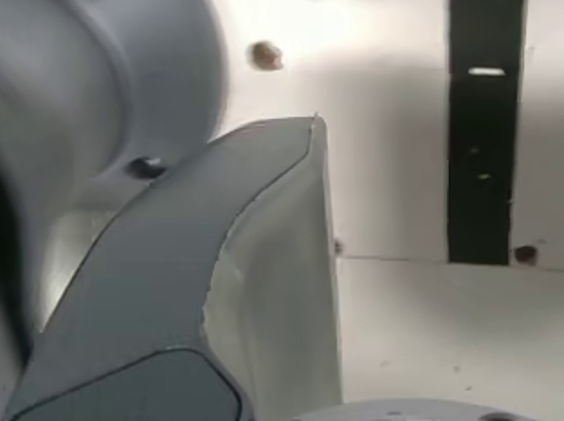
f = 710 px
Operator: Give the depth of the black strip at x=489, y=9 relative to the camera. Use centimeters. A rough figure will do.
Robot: Around 18 cm
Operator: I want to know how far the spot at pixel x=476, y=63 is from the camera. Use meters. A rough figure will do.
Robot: Around 0.19 m
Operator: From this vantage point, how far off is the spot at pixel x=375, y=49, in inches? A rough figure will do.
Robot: Around 8 in
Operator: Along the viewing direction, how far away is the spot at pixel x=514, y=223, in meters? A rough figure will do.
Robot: Around 0.22 m
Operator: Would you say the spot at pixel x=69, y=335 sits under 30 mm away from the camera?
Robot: No
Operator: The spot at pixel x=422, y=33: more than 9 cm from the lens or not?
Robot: Yes
